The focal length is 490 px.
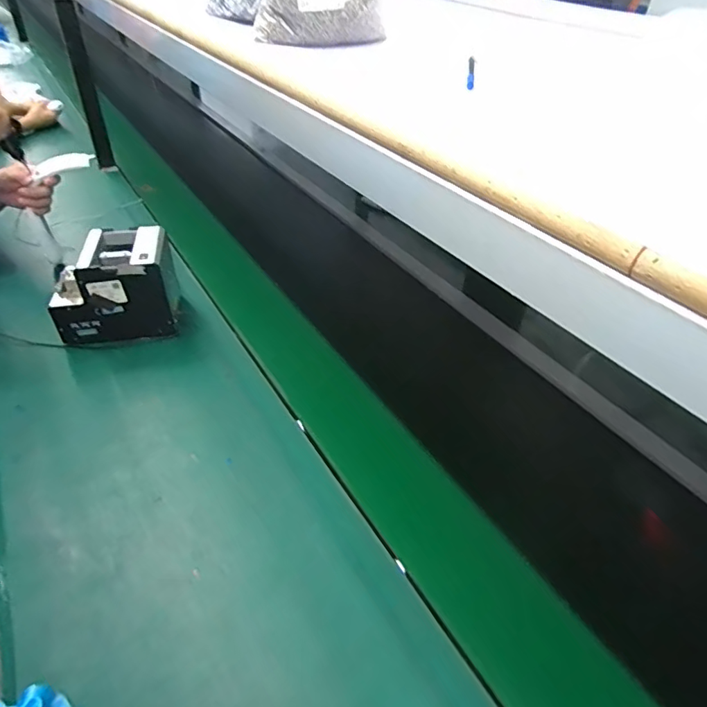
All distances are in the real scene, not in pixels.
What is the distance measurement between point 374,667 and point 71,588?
0.341 m

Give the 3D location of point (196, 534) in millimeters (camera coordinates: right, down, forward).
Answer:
(-188, 216, 592)

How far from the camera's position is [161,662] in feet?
1.597

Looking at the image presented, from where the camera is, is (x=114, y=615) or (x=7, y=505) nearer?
(x=114, y=615)

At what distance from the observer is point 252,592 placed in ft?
1.780

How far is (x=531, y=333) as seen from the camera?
1.499 meters

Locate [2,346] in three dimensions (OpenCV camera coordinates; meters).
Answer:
(-0.601, -0.011, 0.846)

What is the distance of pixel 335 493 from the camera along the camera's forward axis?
0.647 m

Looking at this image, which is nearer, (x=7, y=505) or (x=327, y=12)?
(x=327, y=12)

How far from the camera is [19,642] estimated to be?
0.500 metres

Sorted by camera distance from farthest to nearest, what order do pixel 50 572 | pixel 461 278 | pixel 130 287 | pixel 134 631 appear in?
pixel 461 278 > pixel 130 287 > pixel 50 572 > pixel 134 631

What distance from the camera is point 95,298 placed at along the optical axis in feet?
2.636

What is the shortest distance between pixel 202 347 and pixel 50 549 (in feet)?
1.212

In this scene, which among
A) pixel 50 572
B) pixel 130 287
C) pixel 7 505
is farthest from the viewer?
pixel 130 287

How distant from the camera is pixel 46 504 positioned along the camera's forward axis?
0.631 meters

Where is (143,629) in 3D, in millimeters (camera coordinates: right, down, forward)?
(-216, 283, 508)

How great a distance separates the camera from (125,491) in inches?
25.51

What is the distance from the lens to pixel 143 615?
20.41 inches

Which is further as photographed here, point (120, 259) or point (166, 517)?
point (120, 259)

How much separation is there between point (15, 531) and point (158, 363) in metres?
0.318

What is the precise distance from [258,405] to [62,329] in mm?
366

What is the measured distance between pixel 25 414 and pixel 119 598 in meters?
0.370

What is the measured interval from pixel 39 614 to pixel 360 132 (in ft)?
1.889
